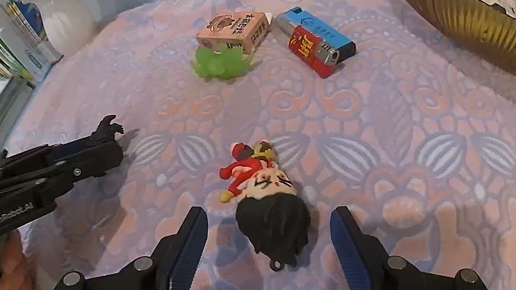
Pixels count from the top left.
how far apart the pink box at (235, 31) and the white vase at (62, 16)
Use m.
About 0.347 metres, straight-line.
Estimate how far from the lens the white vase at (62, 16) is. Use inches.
Roughly 11.5 inches.
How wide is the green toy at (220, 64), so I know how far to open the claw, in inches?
That'd be about 1.0 inches.
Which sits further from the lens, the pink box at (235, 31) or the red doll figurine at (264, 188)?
The pink box is further away.
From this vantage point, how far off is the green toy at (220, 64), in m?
0.192 metres or so.
